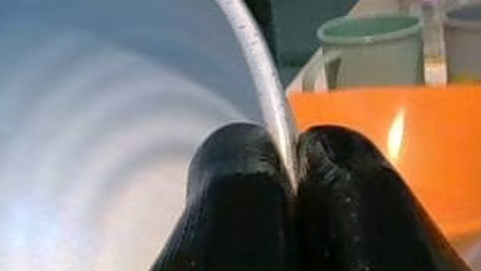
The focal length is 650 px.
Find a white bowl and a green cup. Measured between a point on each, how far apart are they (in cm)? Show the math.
White bowl: at (16, 206), depth ≈ 18.8 cm
Green cup: at (372, 50), depth ≈ 47.0 cm
Difference in the image plane ≈ 17.8 cm
Depth difference = 47.0 − 18.8 = 28.2 cm
Total distance = √(difference in the image plane² + depth difference²) = √(17.8² + 28.2²) = 33.3 cm
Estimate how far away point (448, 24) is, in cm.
47.4
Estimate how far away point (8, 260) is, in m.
0.186
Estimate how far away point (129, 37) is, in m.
0.165
